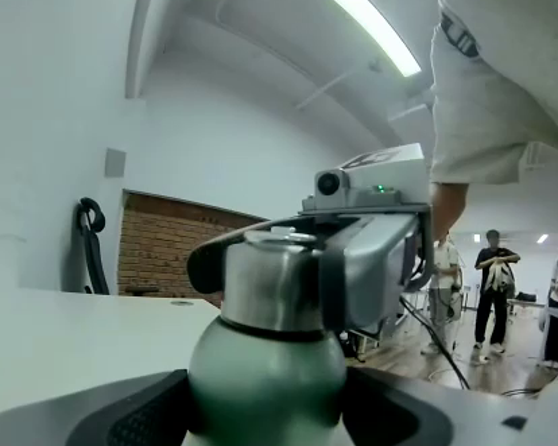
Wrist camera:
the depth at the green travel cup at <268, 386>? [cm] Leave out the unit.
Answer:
5.8
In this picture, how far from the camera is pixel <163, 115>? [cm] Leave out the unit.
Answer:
174.3
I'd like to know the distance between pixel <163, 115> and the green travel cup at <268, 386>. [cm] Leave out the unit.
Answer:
228.4
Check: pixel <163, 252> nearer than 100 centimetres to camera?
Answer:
no
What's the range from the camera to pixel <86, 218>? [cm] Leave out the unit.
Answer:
88.7
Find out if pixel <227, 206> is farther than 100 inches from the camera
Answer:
no
